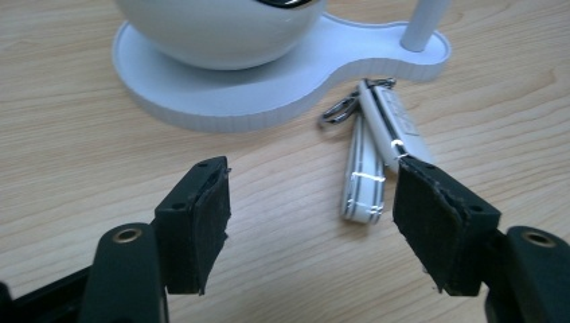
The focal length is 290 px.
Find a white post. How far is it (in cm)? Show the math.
Position in the image: (412, 37)
Opposite edges: (413, 16), (435, 28)
Size in pixels = √((435 - 413)² + (28 - 16)²) = 25 px
Physical size ≈ 1.9 cm
Distance from the camera = focal length × physical size / size in pixels = 290 × 1.9 / 25 = 22.0 cm
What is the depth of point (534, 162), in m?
0.19
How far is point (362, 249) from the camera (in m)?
0.15
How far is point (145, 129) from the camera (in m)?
0.19
